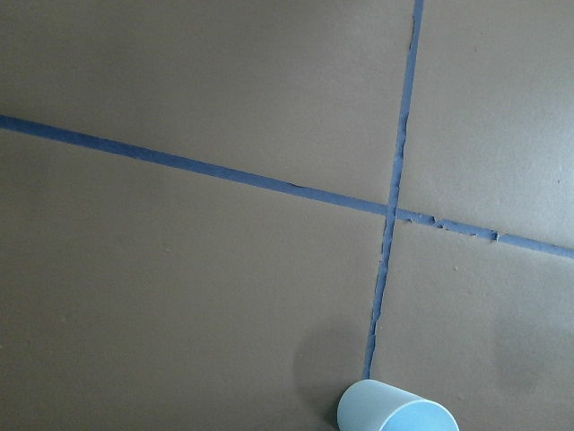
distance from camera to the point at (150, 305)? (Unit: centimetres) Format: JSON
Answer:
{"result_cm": 32.8}
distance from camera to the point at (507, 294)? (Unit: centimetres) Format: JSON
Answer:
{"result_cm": 42.8}
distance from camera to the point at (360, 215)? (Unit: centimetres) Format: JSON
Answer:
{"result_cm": 38.4}
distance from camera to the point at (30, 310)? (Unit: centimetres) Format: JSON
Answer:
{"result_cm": 30.4}
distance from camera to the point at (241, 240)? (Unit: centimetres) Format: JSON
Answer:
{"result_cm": 35.1}
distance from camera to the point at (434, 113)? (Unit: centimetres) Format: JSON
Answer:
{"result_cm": 41.1}
